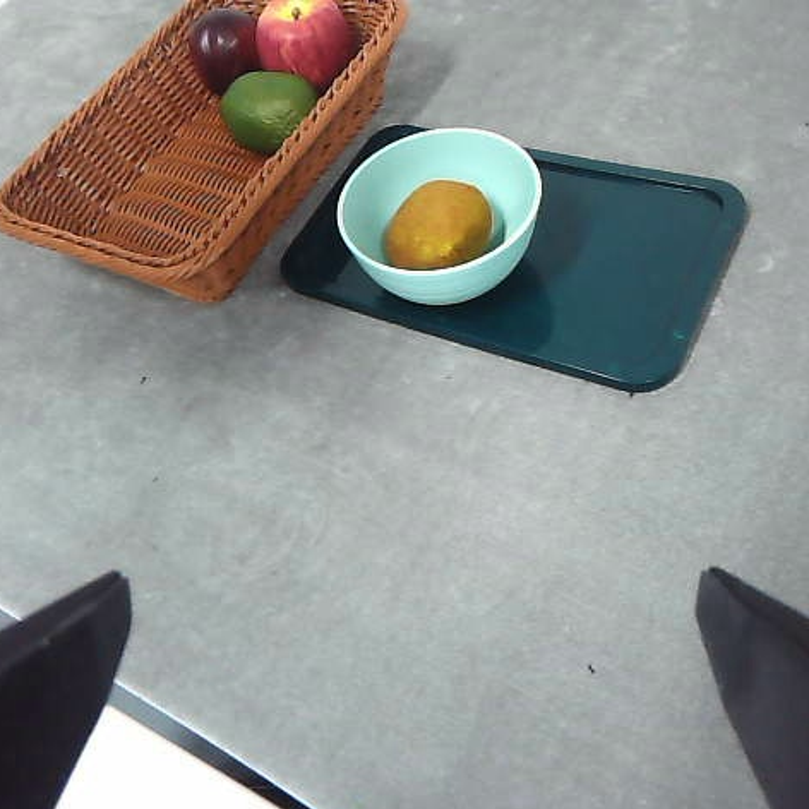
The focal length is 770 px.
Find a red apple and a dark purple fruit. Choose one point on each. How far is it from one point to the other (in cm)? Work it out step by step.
Red apple: pixel (305, 35), depth ≈ 54.7 cm
Dark purple fruit: pixel (223, 41), depth ≈ 57.5 cm
Difference in the image plane ≈ 6.5 cm
Depth difference = 57.5 − 54.7 = 2.8 cm
Distance = √(difference in the image plane² + depth difference²) = √(6.5² + 2.8²) = 7.1 cm
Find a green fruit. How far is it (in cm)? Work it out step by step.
Pixel: (266, 107)
Edges: (236, 139), (290, 73)
Size in pixels = √((290 − 236)² + (139 − 73)²) = 85 px
Physical size ≈ 6.0 cm
Distance = focal length × physical size ÷ size in pixels = 770 × 6.0 ÷ 85 = 54.4 cm
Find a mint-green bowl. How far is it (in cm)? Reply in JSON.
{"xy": [511, 172], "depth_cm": 46.5}
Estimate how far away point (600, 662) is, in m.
0.35
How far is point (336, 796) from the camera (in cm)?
34.2
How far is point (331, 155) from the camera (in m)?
0.57
